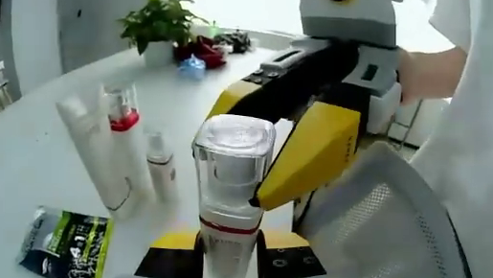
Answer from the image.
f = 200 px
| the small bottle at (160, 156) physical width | 3.3 centimeters. |
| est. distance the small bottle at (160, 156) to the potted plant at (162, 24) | 68.6 centimeters. |
